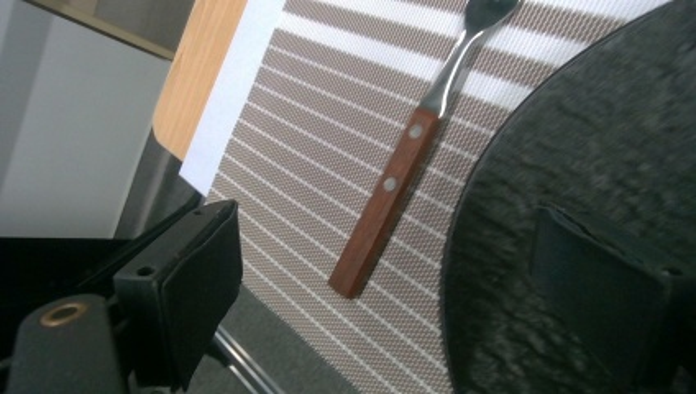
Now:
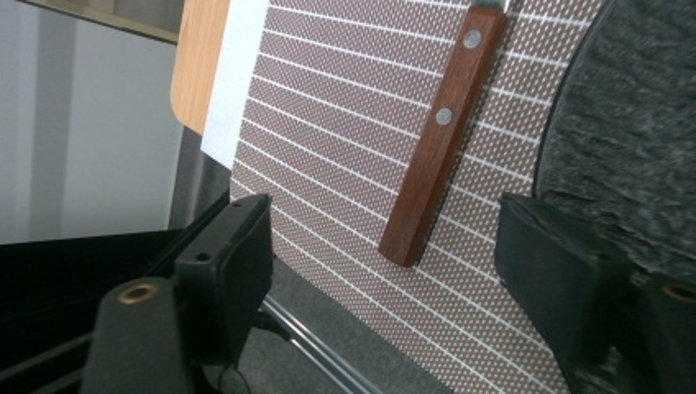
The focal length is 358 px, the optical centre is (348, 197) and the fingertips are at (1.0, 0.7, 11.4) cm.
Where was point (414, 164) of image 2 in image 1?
[364, 216]
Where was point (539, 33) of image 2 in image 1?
[463, 134]
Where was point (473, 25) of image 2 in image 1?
[418, 121]
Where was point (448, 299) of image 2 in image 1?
[380, 328]
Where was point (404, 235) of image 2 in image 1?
[350, 272]
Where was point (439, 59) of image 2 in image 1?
[392, 138]
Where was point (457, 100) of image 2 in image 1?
[400, 173]
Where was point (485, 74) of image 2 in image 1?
[423, 156]
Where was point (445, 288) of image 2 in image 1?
[378, 319]
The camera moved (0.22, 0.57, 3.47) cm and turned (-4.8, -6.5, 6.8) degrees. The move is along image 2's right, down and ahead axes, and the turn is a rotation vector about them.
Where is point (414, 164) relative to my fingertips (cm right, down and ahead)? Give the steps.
In image 1: (364, 216)
Lens distortion: small
With the camera's turn undone = (364, 216) rotated by (4.8, 6.5, -6.8) degrees = (405, 182)
Disparity in y = 182 - 164 = 18 px
Pixels from centre = 182 - 197 = -15 px
Depth = (focal length * move down - pixels from centre * move ahead) / disparity = (358 * 0.57 - (-15) * 3.47) / 18 = (204.06 - (-52.05)) / 18 = 256.11 / 18 = 14.2 cm
Right of the camera = (x - centre x) * depth / focal length = (414 - 348) * 14.2 / 358 = 2.6 cm
Down from the camera = (y - centre y) * depth / focal length = (164 - 197) * 14.2 / 358 = -1.3 cm
From the fingertips = (right, down, depth) - fingertips = (2.6, -1.3, 14.2) - (1.0, 0.7, 11.4) = (1.6, -2.0, 2.8) cm
Would closing now pinch that exact spot? no
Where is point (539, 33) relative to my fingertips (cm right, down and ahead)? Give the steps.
In image 1: (463, 134)
Lens distortion: small
With the camera's turn undone = (463, 134) rotated by (4.8, 6.5, -6.8) degrees = (502, 82)
Disparity in y = 82 - 33 = 49 px
Pixels from centre = 82 - 197 = -115 px
Depth = (focal length * move down - pixels from centre * move ahead) / disparity = (358 * 0.57 - (-115) * 3.47) / 49 = (204.06 - (-399.05)) / 49 = 603.11 / 49 = 12.3 cm
Right of the camera = (x - centre x) * depth / focal length = (539 - 348) * 12.3 / 358 = 6.6 cm
Down from the camera = (y - centre y) * depth / focal length = (33 - 197) * 12.3 / 358 = -5.6 cm
From the fingertips = (right, down, depth) - fingertips = (6.6, -5.6, 12.3) - (1.0, 0.7, 11.4) = (5.6, -6.3, 0.9) cm
Would closing now pinch that exact spot? no
